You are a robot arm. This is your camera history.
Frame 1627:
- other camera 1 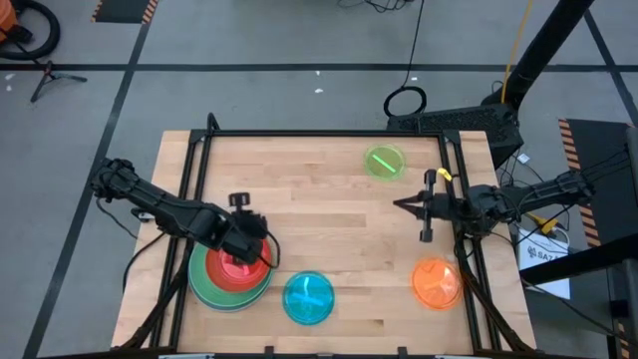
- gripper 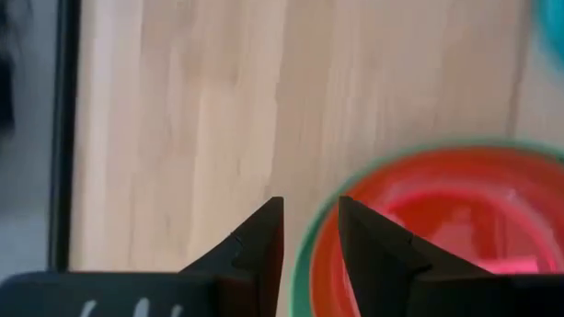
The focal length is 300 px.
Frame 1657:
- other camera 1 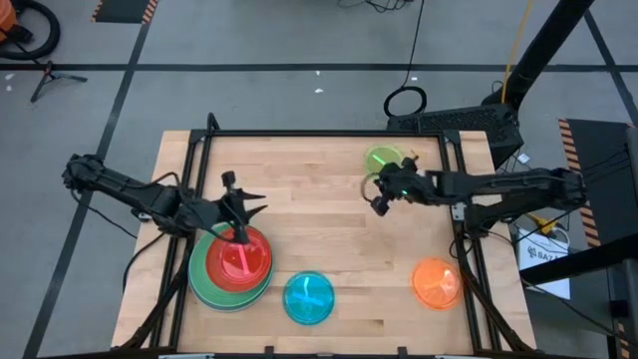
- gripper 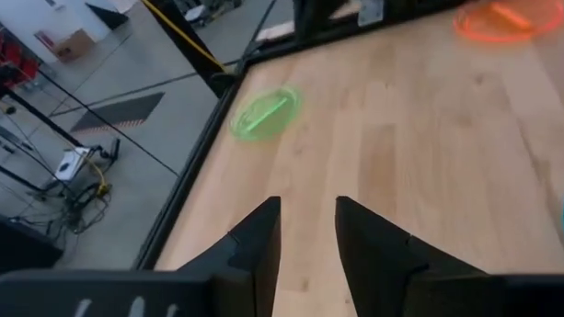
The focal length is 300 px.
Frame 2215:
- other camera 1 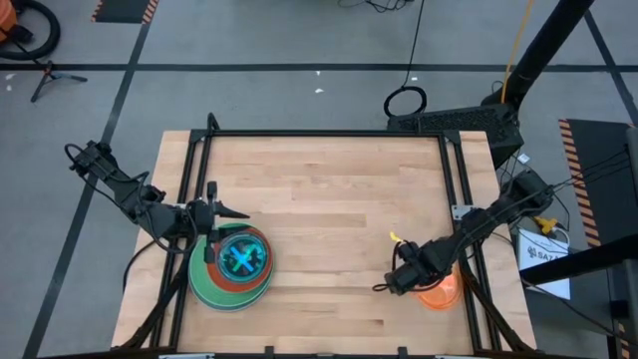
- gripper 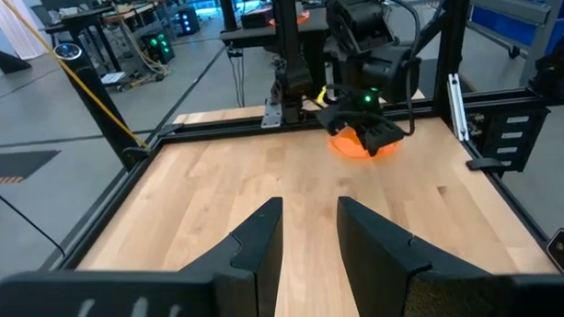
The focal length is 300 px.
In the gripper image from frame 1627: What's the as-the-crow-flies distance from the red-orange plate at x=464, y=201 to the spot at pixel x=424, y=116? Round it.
8 centimeters
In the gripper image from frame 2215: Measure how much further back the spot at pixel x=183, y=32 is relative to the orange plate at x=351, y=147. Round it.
526 centimeters
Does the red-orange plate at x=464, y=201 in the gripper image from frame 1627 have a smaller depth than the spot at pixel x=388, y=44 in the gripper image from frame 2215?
yes
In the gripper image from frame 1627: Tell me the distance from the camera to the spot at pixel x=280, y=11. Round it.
29 centimeters
